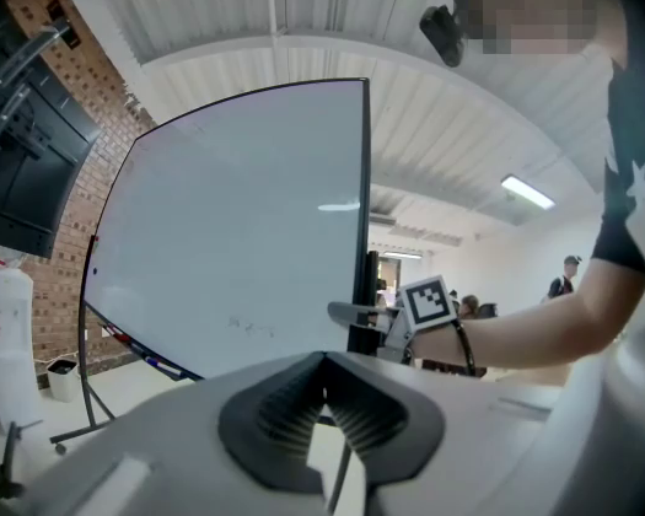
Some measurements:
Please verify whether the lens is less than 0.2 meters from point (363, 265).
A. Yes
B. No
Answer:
B
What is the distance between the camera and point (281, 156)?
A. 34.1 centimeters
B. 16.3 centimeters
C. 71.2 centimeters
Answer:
A
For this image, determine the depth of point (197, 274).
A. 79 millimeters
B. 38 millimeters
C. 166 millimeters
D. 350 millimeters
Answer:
D
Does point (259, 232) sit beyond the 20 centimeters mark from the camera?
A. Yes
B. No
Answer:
A
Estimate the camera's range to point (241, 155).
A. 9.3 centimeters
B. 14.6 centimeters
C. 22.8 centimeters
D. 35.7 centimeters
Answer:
D
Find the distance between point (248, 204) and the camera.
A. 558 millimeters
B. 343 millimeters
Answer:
B
